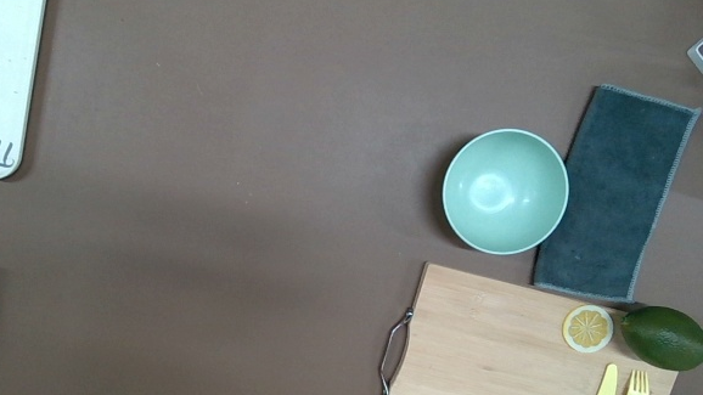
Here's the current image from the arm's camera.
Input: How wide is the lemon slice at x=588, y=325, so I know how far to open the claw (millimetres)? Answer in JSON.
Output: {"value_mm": 57}
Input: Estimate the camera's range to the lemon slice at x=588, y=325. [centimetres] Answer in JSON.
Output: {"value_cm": 55.3}
